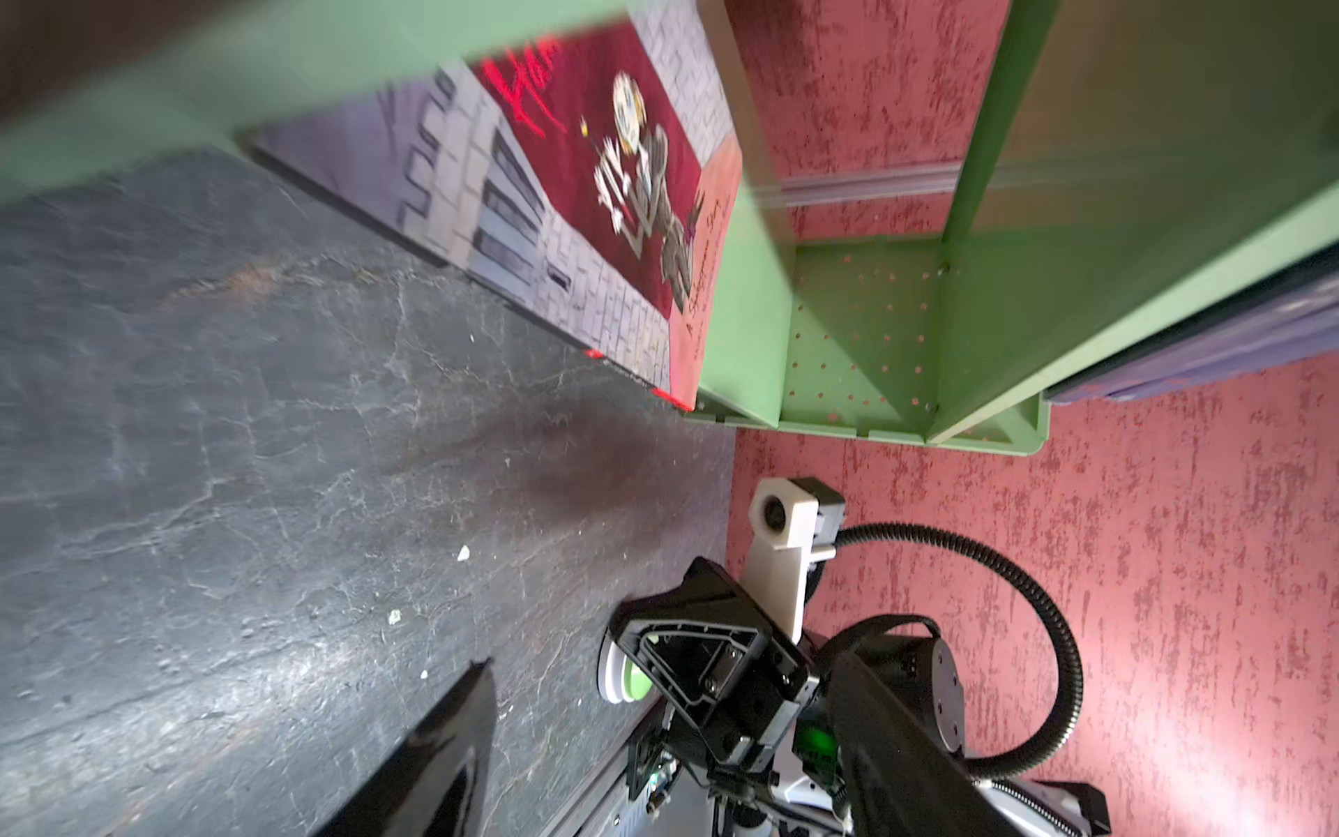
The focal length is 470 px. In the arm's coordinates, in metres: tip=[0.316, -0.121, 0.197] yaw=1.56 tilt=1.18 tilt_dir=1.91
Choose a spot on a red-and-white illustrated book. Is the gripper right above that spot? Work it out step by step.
Red-and-white illustrated book: pixel (602, 182)
Going straight down, the gripper lands at: (194, 535)
Offset right in the image ≈ 0.060 m
Offset up in the image ≈ 0.112 m
Image right, in the arm's axes = (cos(yaw), sin(yaw)) = (cos(1.56), sin(1.56)) = (0.011, 1.000)
Image up, in the arm's axes = (-sin(yaw), cos(yaw)) = (-1.000, 0.011)
Move = offset right × image right + offset up × image up = 0.060 × (0.011, 1.000) + 0.112 × (-1.000, 0.011) = (-0.111, 0.061) m
Target = tip + move = (0.316, -0.121) + (-0.111, 0.061) = (0.205, -0.060) m
Distance to move = √((-0.111)² + 0.061²) = 0.127 m
Lined up (within 0.02 m)? 0.127 ≥ 0.02, so no
